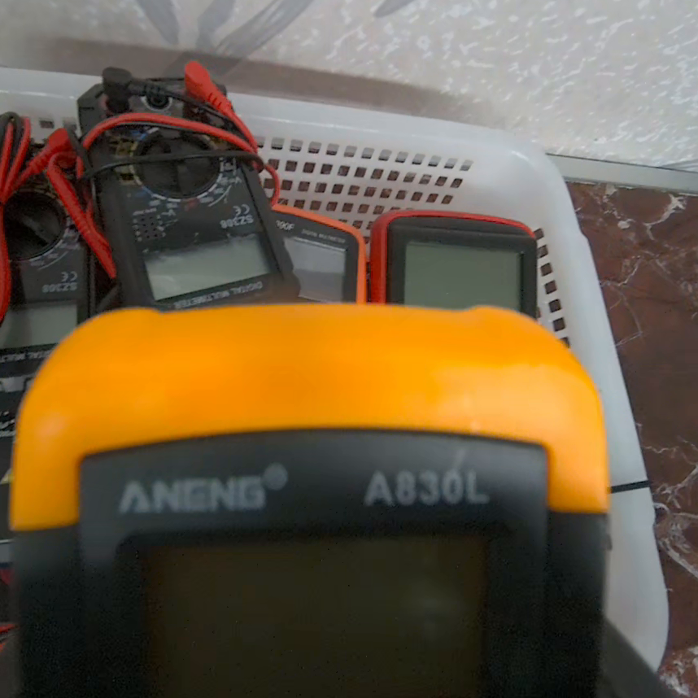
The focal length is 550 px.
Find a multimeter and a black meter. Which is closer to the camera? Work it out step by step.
Multimeter: at (447, 260), depth ≈ 27.5 cm
Black meter: at (182, 199), depth ≈ 21.9 cm
Comparison: 21.9 < 27.5
Closer: black meter
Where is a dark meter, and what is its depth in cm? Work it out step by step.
Position in the image: (307, 572)
Edge pixels: (14, 535), (604, 533)
Apparent span = sqrt((604 - 14)^2 + (535 - 533)^2) = 590 px
Physical span ≈ 6.6 cm
Depth = focal length * physical span / apparent span = 550 * 6.6 / 590 = 6.2 cm
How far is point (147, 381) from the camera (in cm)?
5.9
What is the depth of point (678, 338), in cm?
44.3
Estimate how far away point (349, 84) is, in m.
0.413
